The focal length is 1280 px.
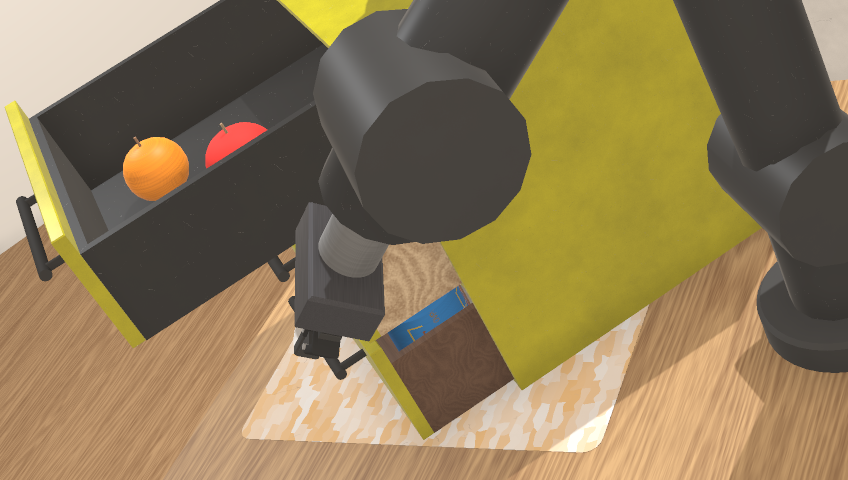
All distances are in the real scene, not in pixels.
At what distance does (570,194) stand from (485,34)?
0.378 meters

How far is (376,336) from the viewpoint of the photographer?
1112 millimetres

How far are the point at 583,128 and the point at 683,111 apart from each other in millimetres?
100

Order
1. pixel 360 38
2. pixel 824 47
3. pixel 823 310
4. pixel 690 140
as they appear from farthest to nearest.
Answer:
pixel 824 47, pixel 690 140, pixel 823 310, pixel 360 38

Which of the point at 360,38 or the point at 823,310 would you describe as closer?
the point at 360,38

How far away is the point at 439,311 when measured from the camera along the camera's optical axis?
1200 millimetres

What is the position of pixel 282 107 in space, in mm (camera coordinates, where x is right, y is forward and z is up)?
(-135, 1228, 127)

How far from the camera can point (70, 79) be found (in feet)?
12.502

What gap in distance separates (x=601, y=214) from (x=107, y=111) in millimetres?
484

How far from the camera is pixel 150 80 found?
1241 millimetres

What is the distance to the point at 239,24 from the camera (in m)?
1.252

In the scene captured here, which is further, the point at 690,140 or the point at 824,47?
the point at 824,47

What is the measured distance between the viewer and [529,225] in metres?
1.113

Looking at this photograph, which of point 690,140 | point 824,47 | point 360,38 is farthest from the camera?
point 824,47

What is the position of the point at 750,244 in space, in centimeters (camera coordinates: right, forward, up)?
(30.8, 121.1, -0.4)

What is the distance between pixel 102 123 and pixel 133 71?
6.0cm

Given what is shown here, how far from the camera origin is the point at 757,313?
3.743 ft

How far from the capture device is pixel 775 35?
886 millimetres

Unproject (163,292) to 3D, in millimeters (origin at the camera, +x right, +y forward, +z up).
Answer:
(-206, 1016, -42)

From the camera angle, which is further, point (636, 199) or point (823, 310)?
point (636, 199)

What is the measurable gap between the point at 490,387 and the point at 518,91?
0.966ft

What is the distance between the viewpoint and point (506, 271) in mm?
1124

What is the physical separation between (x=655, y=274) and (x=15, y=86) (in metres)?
2.946
